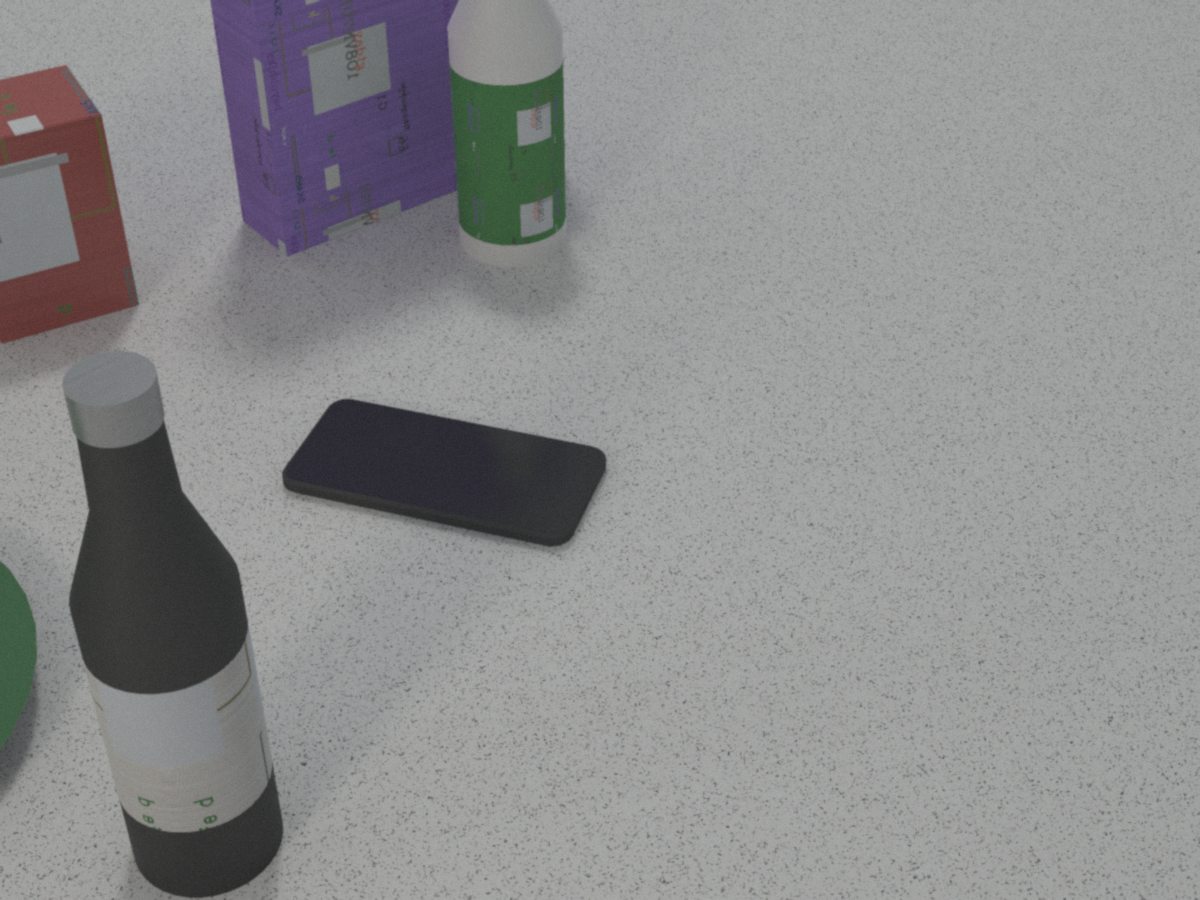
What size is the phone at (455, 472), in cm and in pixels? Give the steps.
Actual span ≈ 15.3 cm
Opposite edges: (302, 442), (590, 500)
Span in pixels = √((590 − 302)² + (500 − 442)²) = 294 px
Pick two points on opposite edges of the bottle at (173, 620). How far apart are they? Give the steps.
Actual span ≈ 5.8 cm
Opposite edges: (79, 644), (244, 603)
Span in pixels = √((244 − 79)² + (644 − 603)²) = 170 px
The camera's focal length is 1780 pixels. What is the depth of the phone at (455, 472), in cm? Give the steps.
Depth = focal length × actual span / span in pixels = 1780 × 15.3 / 294 = 92.6 cm
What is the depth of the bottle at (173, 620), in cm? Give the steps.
Depth = focal length × actual span / span in pixels = 1780 × 5.8 / 170 = 60.7 cm
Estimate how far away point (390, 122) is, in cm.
105.8
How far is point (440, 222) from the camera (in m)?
1.090
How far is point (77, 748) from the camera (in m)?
0.758
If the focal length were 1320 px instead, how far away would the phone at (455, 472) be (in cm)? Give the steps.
Depth = focal length × actual span / span in pixels = 1320 × 15.3 / 294 = 68.7 cm
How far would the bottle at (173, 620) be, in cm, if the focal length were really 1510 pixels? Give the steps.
Depth = focal length × actual span / span in pixels = 1510 × 5.8 / 170 = 51.5 cm
